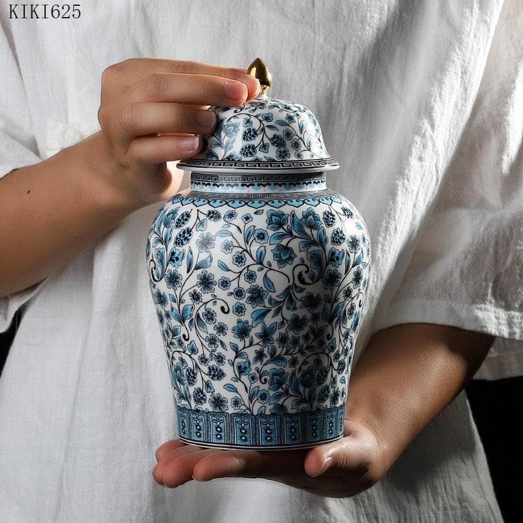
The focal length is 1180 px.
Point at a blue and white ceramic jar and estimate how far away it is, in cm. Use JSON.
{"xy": [259, 284], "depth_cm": 61.4}
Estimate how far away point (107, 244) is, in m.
0.730
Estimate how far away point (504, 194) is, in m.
0.793
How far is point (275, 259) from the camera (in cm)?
61.1
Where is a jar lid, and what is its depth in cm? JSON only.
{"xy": [262, 136], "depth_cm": 62.8}
